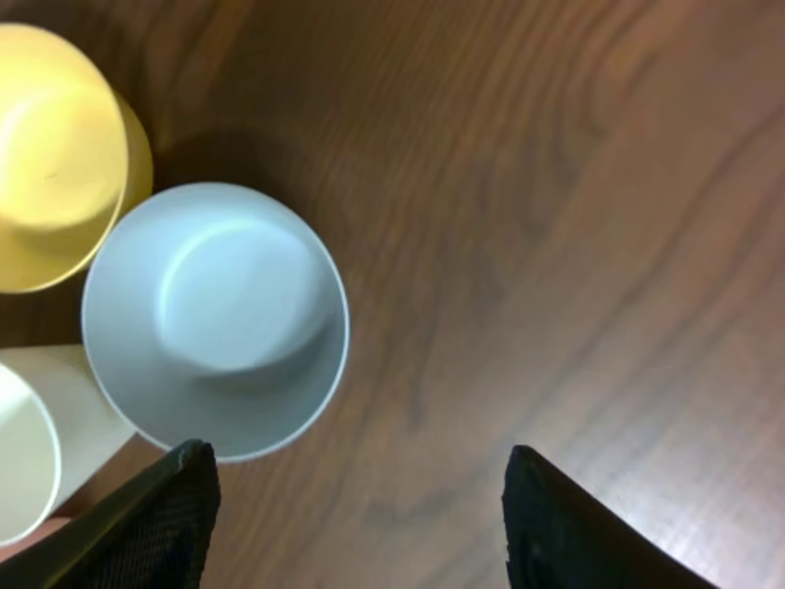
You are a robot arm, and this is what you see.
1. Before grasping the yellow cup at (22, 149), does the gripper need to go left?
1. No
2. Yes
2.
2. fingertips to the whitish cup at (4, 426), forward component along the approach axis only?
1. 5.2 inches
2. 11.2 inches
1.
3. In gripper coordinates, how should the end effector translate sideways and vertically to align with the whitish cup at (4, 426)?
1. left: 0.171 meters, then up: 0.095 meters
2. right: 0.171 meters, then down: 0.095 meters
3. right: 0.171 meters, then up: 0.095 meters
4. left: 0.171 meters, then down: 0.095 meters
4.
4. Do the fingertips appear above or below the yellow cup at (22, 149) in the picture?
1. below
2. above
1.
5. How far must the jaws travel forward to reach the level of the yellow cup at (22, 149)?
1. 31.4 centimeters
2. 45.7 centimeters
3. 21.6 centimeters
3.
